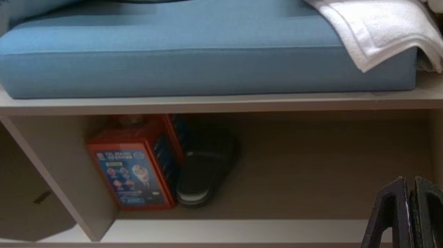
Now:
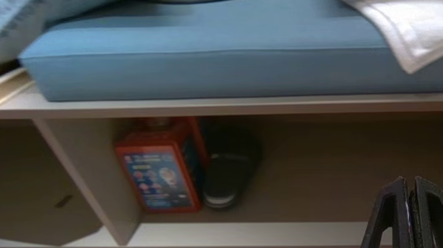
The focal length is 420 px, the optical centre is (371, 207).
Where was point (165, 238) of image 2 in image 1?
[138, 234]
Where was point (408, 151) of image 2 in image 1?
[383, 150]
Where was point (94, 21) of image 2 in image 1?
[58, 20]
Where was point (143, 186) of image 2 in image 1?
[116, 183]
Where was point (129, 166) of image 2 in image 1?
[102, 163]
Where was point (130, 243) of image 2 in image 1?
[104, 239]
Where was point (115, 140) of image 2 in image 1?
[87, 137]
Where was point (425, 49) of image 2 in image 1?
[377, 48]
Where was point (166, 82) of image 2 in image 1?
[127, 80]
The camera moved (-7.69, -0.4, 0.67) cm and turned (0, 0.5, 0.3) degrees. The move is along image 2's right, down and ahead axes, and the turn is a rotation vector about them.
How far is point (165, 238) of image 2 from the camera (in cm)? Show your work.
In image 1: (138, 234)
Lens distortion: small
With the camera's turn undone = (138, 234) rotated by (0, -0.5, -0.3) degrees = (133, 235)
Parallax in x = 133 − 165 = -32 px
Pixels from centre = 133 − 371 = -238 px
Depth = (focal length × move right − pixels from centre × move ahead) / parallax = (420 × (-7.69) − (-238) × 0.67) / (-32) = (-3229.8 − (-159.46)) / (-32) = -3070.34 / (-32) = 95.9 cm
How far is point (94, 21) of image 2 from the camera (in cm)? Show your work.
In image 1: (58, 20)
Lens distortion: small
With the camera's turn undone = (58, 20) rotated by (0, -0.5, -0.3) degrees = (51, 20)
Parallax in x = 51 − 94 = -43 px
Pixels from centre = 51 − 371 = -320 px
Depth = (focal length × move right − pixels from centre × move ahead) / parallax = (420 × (-7.69) − (-320) × 0.67) / (-43) = (-3229.8 − (-214.4)) / (-43) = -3015.4 / (-43) = 70.1 cm
